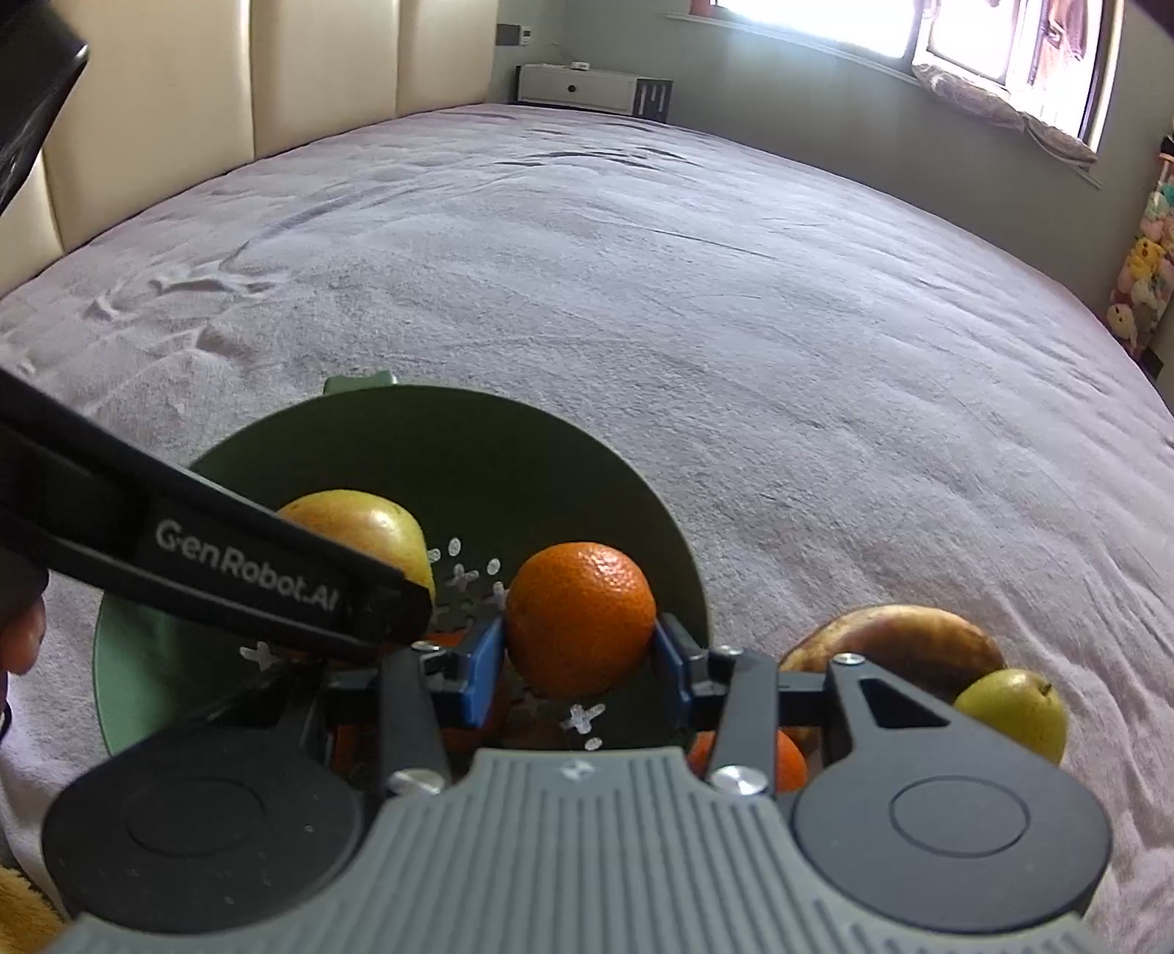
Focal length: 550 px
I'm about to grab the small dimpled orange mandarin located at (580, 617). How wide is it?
about 3.6 cm
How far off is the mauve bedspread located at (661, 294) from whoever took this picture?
about 46.2 cm
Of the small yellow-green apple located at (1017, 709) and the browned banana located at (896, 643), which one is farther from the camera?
the browned banana
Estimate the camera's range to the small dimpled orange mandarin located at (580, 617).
about 12.6 cm
